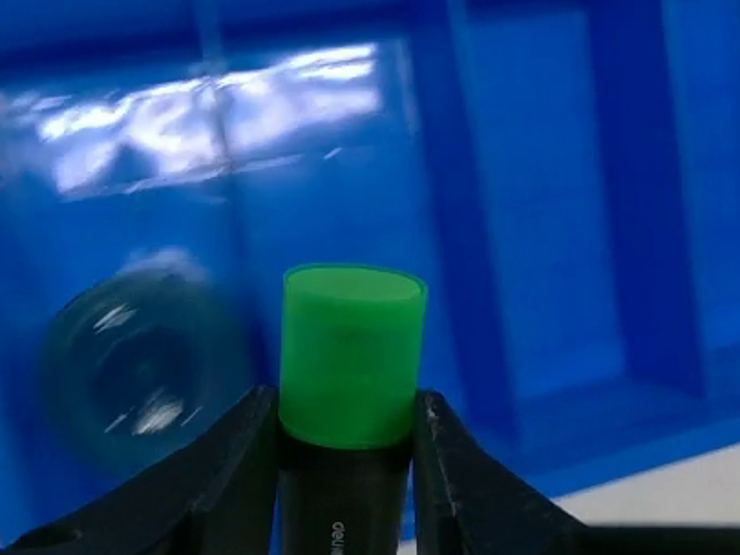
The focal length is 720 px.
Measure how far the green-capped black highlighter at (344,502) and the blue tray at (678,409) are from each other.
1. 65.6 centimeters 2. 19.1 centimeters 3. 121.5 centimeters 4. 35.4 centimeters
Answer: 2
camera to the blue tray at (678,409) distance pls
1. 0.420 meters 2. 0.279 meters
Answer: 2
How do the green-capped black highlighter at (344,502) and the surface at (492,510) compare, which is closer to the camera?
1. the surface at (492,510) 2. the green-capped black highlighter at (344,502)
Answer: 1
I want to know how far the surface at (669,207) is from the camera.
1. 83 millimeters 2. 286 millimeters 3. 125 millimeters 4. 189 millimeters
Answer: 2
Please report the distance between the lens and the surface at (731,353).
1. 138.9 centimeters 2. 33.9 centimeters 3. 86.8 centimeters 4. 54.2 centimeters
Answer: 2
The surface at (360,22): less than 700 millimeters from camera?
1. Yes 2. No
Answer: 1
